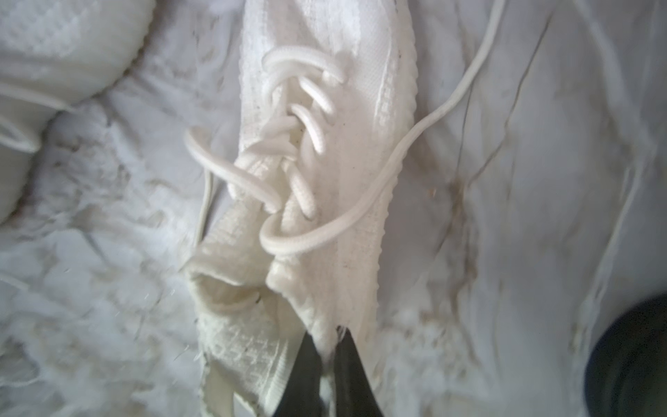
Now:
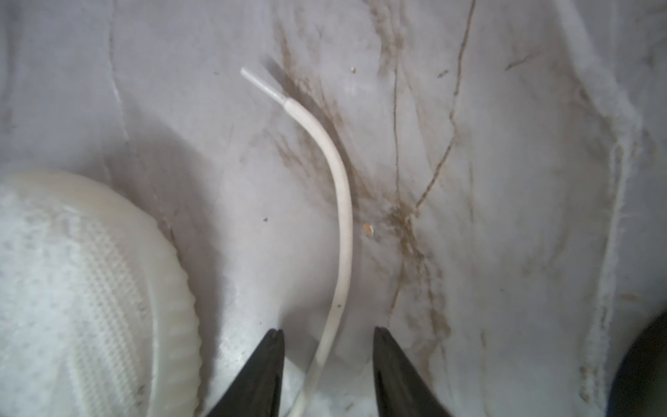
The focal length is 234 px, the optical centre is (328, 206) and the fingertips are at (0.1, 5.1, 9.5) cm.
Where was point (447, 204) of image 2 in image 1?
[491, 186]
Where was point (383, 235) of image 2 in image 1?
[441, 198]
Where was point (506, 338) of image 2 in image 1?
[518, 290]
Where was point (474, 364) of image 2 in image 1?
[490, 303]
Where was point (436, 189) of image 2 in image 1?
[485, 174]
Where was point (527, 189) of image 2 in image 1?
[553, 186]
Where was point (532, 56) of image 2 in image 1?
[576, 90]
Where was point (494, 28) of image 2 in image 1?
[550, 66]
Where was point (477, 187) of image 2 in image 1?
[516, 177]
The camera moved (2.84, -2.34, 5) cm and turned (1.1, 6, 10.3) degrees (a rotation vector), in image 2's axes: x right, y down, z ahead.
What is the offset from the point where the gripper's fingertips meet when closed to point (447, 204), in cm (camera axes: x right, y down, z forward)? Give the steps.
Match in image 1: (491, 186)
Lens distortion: small
With the camera's turn undone = (491, 186) rotated by (-1.1, -6, -10.3) degrees = (451, 167)
Parallax in y = 167 - 204 = -37 px
Pixels from centre = 167 - 206 = -39 px
Depth = (focal length * move down - pixels from centre * move ahead) / parallax = (234 * (-2.34) - (-39) * 5) / (-37) = (-547.56 - (-195)) / (-37) = -352.56 / (-37) = 9.5 cm
Right of the camera = (x - centre x) * depth / focal length = (447 - 328) * 9.5 / 234 = 4.8 cm
Down from the camera = (y - centre y) * depth / focal length = (204 - 206) * 9.5 / 234 = -0.1 cm
Offset = (right, down, depth) - fingertips = (4.8, -0.1, 9.5) - (0.1, 5.1, 9.5) = (4.7, -5.2, 0.0) cm
If I closed now, would that point be between the fingertips? no
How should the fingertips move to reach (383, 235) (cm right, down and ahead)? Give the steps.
Match in image 1: (441, 198)
Lens distortion: small
With the camera's turn undone = (441, 198) rotated by (-1.1, -6, -10.3) degrees = (409, 186)
Parallax in y = 186 - 235 = -49 px
Pixels from centre = 186 - 206 = -20 px
Depth = (focal length * move down - pixels from centre * move ahead) / parallax = (234 * (-2.34) - (-20) * 5) / (-49) = (-547.56 - (-100)) / (-49) = -447.56 / (-49) = 9.1 cm
Right of the camera = (x - centre x) * depth / focal length = (383 - 328) * 9.1 / 234 = 2.1 cm
Down from the camera = (y - centre y) * depth / focal length = (235 - 206) * 9.1 / 234 = 1.1 cm
Offset = (right, down, depth) - fingertips = (2.1, 1.1, 9.1) - (0.1, 5.1, 9.5) = (2.0, -4.0, -0.4) cm
If I closed now, would that point be between the fingertips? no
